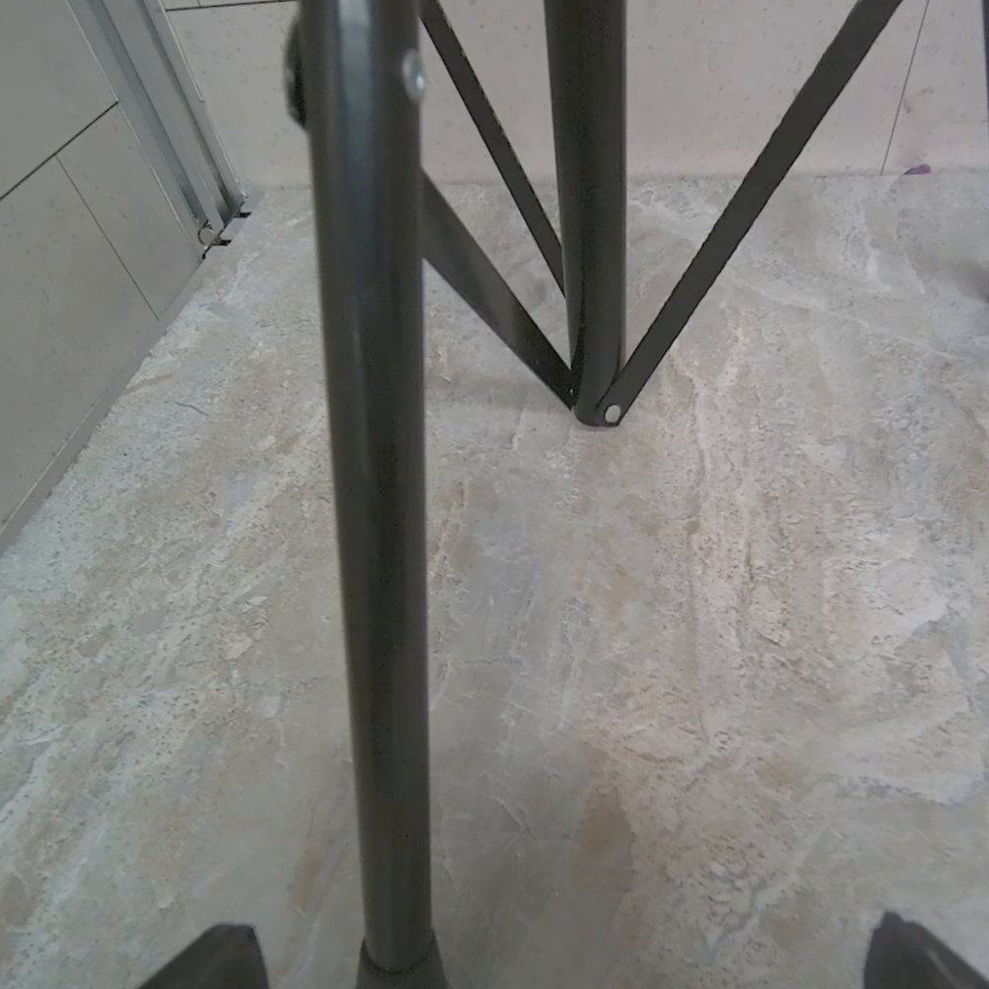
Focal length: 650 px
### How far apart are the fingertips and the tripod leg at (364, 81) (centimetres)? Digits only.
10.5

